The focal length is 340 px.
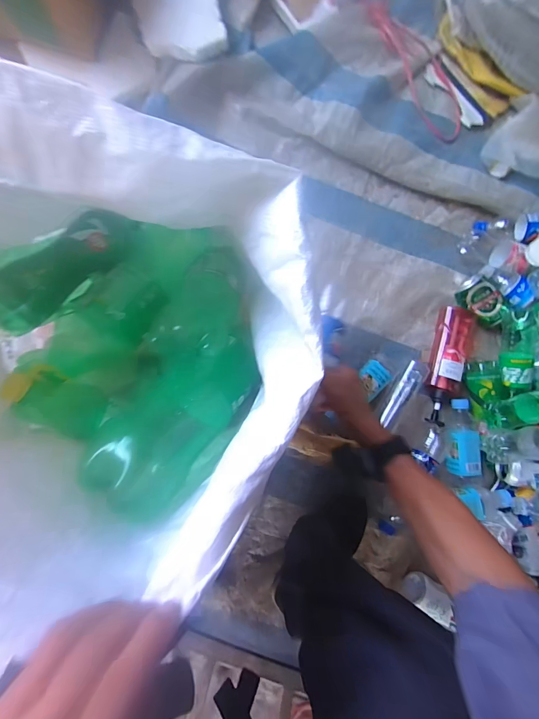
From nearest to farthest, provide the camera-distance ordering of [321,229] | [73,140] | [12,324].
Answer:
[73,140] < [12,324] < [321,229]

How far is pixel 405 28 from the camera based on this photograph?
0.780m

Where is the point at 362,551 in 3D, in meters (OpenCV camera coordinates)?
(0.190, 0.391, 0.694)

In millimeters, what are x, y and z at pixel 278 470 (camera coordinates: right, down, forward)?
(18, 227, 697)

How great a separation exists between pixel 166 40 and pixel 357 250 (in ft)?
1.862

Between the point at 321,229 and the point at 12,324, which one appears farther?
the point at 321,229

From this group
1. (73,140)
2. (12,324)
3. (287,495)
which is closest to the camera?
(73,140)

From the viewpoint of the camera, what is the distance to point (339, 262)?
2.463 ft

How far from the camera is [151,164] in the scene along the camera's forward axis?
23.3 cm

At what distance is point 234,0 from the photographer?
0.722 meters

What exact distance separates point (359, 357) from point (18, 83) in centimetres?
65.5

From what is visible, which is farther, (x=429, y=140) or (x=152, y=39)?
(x=429, y=140)

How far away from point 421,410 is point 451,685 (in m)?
0.529

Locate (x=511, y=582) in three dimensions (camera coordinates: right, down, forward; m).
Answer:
(0.218, 0.201, 0.308)

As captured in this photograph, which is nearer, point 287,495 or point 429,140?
point 287,495

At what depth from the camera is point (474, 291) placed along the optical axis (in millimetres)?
738

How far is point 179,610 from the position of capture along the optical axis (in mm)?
196

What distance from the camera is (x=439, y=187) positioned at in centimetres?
77.9

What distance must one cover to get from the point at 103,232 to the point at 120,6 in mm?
625

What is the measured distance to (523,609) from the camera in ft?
0.926

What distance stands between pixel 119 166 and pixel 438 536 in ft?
1.447

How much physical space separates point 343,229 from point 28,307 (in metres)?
0.616

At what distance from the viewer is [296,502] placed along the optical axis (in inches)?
26.29
